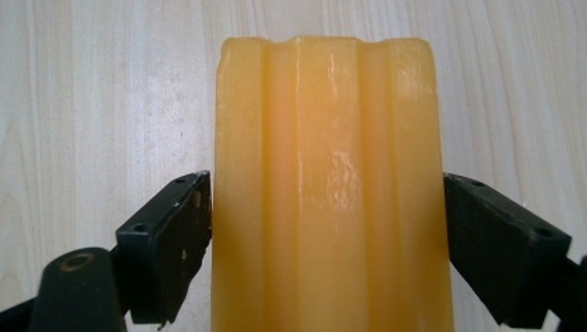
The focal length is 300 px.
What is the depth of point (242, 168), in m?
0.084
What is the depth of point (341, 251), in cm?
7.9
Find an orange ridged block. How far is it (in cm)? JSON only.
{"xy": [331, 246], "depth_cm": 7.9}
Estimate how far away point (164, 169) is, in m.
0.177
